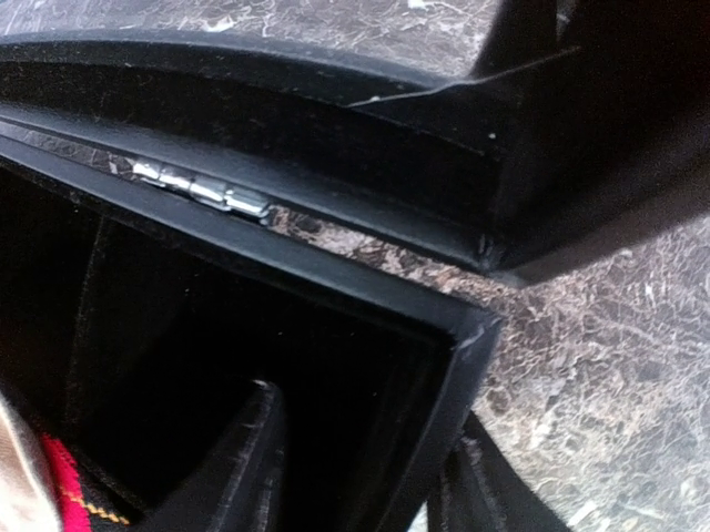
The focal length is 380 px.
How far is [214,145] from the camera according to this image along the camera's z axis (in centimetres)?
7.2

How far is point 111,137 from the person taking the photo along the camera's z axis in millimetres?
79

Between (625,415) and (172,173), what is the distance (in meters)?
0.176

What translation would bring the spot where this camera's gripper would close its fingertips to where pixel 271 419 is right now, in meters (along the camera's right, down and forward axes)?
(-0.014, -0.002, -0.016)

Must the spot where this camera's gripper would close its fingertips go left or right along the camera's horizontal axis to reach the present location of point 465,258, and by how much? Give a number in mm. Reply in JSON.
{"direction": "right", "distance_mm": 20}

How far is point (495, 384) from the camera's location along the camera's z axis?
0.407 feet

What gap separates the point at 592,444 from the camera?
0.118m

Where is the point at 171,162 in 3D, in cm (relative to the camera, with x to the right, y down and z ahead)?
(-3.8, -2.3, 7.6)

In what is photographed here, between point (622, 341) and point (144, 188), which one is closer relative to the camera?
point (144, 188)

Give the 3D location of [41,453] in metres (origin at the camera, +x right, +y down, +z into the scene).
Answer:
(-0.094, 0.058, 0.082)

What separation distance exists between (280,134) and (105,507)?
0.400 feet

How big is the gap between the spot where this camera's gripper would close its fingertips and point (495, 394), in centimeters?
7.0

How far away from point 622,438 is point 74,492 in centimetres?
20.2

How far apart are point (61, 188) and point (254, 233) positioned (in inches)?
2.34

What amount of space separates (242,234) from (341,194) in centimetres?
1.9

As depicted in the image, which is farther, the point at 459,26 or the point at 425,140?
the point at 459,26

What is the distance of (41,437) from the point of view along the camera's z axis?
0.283 feet

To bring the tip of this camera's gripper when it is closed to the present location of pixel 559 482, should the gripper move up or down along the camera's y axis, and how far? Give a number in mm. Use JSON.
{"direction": "down", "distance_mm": 56}

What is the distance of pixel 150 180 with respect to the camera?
0.077m

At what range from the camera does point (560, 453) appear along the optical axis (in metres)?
0.119

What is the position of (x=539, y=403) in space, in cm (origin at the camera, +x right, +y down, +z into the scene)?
(7.2, 5.1, 12.2)

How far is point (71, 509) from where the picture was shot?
8.2cm

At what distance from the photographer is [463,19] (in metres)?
0.134

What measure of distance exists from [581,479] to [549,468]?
1.8 cm

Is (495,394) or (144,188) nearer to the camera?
(144,188)
